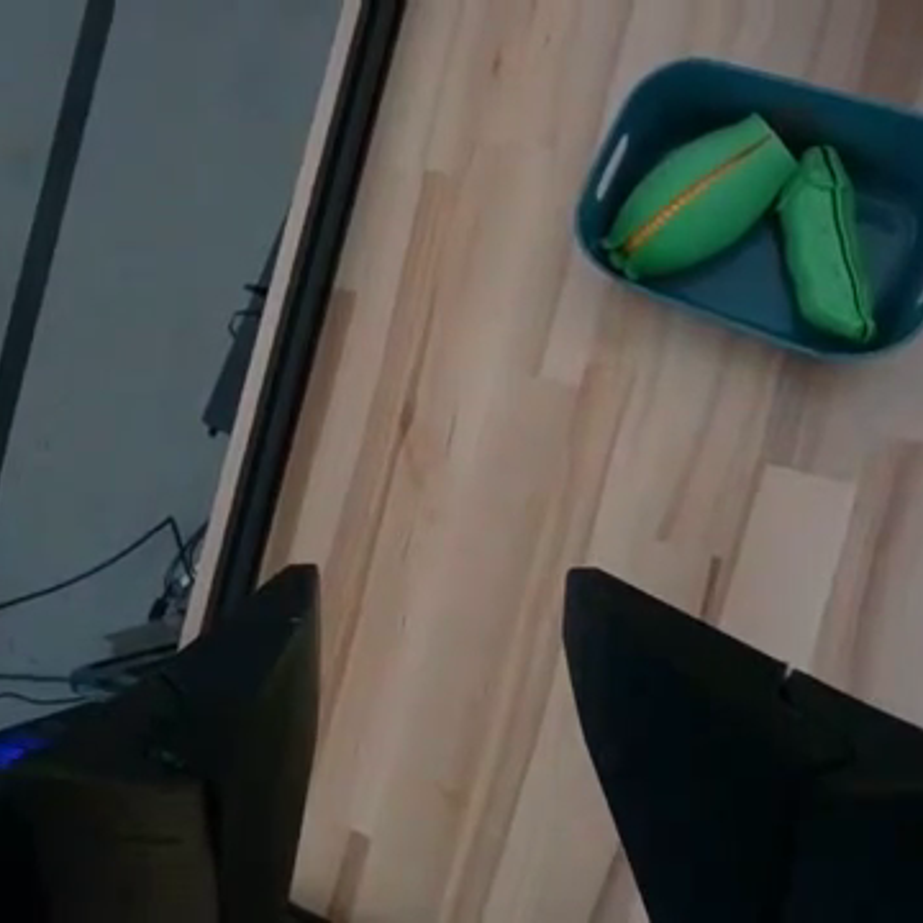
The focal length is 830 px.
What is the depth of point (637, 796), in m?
0.085
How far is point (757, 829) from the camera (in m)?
0.065
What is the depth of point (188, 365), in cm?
152.1
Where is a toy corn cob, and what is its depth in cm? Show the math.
Pixel: (706, 193)
Edge pixels: (659, 163), (735, 239)
Size in the image = sqrt((735 - 659)^2 + (239 - 163)^2) = 107 px
Actual size: about 5.1 cm
Depth = focal length * actual size / size in the image = 830 * 5.1 / 107 = 39.6 cm
